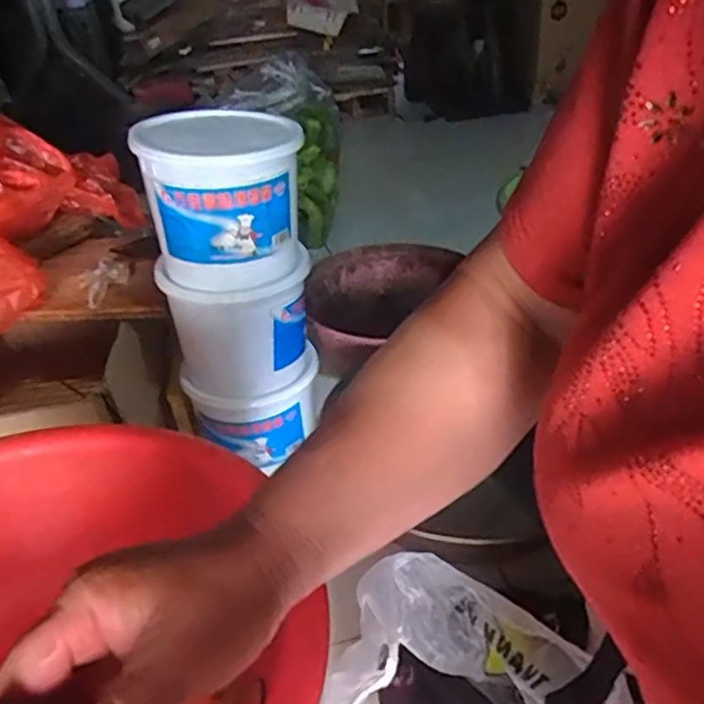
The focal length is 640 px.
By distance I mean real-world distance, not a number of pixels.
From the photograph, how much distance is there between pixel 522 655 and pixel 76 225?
3.194ft

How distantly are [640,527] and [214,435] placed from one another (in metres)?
0.74

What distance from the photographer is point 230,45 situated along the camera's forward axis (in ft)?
7.99

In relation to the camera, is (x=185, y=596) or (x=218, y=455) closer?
(x=185, y=596)

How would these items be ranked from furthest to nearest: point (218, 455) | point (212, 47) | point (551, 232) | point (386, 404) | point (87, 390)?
point (212, 47)
point (87, 390)
point (218, 455)
point (386, 404)
point (551, 232)

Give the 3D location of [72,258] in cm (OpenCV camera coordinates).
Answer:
(-45.6, -15.2, 105.1)

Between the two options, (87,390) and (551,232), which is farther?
(87,390)

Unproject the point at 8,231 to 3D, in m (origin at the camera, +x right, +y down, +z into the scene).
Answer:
(-0.538, -0.189, 1.009)

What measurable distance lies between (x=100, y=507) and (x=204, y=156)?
1.200ft

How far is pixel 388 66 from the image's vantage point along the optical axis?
2627 mm

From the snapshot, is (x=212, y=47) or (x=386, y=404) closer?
(x=386, y=404)

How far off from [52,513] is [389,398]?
13.46 inches

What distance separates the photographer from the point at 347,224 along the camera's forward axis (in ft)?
8.31

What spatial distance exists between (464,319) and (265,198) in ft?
1.43

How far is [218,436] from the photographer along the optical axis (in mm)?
897

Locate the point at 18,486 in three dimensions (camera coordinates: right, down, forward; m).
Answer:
(-0.262, 0.106, 0.506)

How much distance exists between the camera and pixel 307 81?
1695 mm

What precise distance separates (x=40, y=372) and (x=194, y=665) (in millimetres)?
1013

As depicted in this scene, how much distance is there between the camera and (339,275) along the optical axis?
1287 mm

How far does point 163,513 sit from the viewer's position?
54.0 centimetres

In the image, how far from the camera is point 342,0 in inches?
100.13

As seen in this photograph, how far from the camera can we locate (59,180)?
1.01 m

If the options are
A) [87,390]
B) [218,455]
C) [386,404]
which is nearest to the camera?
[386,404]
